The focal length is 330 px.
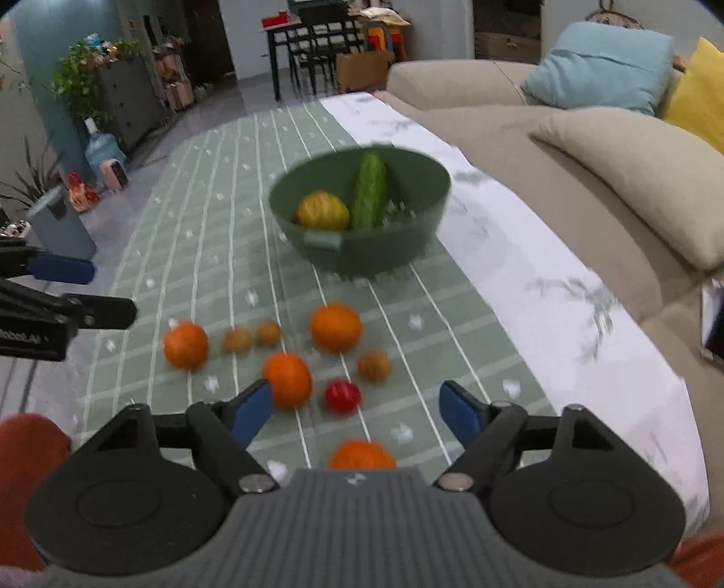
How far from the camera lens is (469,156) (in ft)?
1.755

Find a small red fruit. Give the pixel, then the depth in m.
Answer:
(343, 396), 0.246 m

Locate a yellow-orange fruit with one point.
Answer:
(322, 211)

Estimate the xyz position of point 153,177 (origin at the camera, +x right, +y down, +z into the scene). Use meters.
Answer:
(-1.323, -0.829, 1.816)

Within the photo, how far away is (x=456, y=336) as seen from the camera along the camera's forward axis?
292mm

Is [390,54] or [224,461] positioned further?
[390,54]

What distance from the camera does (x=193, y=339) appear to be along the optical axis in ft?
0.934

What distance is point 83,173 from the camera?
5.858ft

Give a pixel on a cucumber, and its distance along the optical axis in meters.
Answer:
(370, 190), 0.374 meters

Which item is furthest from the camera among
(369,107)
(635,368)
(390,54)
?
(390,54)

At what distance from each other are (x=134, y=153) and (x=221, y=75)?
2905 mm

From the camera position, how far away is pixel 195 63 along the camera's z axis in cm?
385.5

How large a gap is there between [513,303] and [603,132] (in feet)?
1.324

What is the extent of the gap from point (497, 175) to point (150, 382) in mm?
552

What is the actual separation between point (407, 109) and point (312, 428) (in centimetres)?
80.3

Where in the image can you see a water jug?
[102,147]

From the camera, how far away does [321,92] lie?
260.4 cm

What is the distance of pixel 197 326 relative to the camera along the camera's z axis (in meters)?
0.296

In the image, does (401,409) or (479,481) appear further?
(401,409)

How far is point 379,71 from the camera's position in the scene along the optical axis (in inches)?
82.36

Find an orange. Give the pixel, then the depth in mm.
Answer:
(361, 455), 199 mm

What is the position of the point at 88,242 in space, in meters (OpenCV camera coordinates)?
(-1.317, -0.310, 1.266)

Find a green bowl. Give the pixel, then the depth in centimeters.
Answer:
[407, 181], 40.0 centimeters
